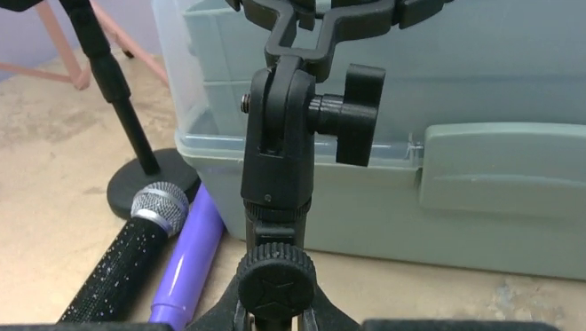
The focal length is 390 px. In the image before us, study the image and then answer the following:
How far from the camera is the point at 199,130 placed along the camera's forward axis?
10.45 inches

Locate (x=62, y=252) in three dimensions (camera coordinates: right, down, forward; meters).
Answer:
(-0.223, 0.084, 0.359)

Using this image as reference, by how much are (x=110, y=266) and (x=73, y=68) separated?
40.1cm

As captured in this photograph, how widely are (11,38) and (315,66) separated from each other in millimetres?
948

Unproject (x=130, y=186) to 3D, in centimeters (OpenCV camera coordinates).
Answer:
(-17.3, 2.3, 40.2)

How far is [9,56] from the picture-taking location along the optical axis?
0.809 m

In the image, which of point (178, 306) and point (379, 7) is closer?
point (379, 7)

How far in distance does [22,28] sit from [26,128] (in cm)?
36.4

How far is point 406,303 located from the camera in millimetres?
275

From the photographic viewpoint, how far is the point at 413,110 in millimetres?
215

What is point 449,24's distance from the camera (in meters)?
0.191

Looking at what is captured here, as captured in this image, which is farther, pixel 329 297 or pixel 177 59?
pixel 329 297

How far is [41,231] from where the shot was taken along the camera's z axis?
389mm

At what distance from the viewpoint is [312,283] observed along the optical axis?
0.099 m

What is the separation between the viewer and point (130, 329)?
0.105 feet

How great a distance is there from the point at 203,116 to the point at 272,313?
181 mm

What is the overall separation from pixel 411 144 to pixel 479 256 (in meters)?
0.109

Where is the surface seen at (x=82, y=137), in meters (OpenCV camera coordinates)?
(-0.301, -0.040, 0.541)

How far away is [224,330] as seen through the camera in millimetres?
80

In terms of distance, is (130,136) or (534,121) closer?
(534,121)

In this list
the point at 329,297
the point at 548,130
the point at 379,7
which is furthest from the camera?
the point at 329,297

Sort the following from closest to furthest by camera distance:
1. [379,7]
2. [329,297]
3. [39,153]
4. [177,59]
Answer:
[379,7] → [177,59] → [329,297] → [39,153]
